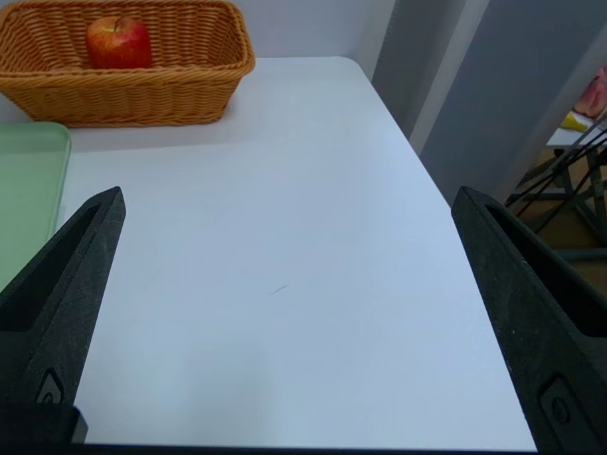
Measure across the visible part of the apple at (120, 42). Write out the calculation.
Physical span ≈ 7.3 cm
Edge pixels: (86, 42), (149, 42)
Apparent span = 149 − 86 = 63 px
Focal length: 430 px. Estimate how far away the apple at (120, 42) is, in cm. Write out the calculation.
Distance from the camera = focal length × physical span / apparent span = 430 × 7.3 / 63 = 49.8 cm
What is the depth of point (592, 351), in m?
0.068
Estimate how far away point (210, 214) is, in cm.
43.3
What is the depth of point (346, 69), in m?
0.644
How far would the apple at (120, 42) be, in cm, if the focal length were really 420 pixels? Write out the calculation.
Distance from the camera = focal length × physical span / apparent span = 420 × 7.3 / 63 = 48.7 cm
